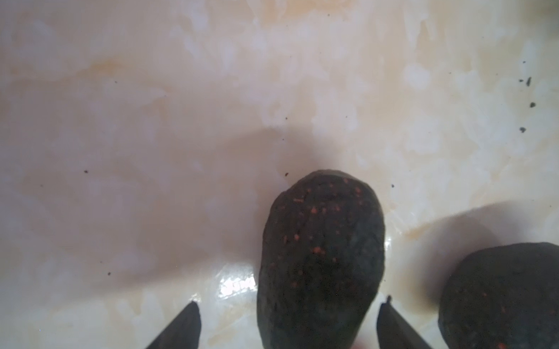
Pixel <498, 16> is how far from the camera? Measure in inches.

5.3 in

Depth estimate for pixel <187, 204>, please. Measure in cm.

12.1 cm

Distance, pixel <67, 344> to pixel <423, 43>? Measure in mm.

235 mm

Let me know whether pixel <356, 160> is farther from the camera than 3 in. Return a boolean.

True

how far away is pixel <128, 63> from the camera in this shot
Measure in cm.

11.0 cm

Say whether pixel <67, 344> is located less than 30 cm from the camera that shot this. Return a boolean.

True

